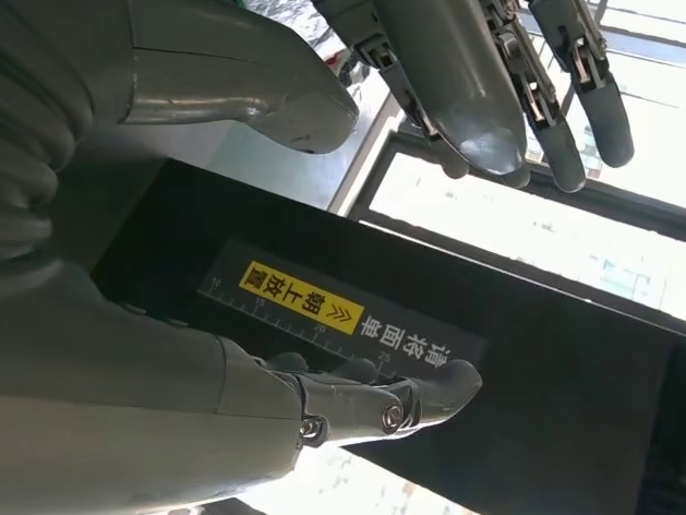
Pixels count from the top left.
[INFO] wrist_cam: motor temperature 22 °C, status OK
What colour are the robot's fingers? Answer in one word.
Grey
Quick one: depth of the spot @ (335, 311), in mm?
Roughly 309 mm.
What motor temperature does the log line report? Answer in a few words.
22 °C
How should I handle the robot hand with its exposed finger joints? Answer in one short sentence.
Keep your own fingers clear of the joints so they don't get pinched.
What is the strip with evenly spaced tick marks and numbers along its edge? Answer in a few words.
A ruler scale
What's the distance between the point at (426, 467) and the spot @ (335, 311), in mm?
Roughly 109 mm.
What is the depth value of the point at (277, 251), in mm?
Roughly 336 mm.
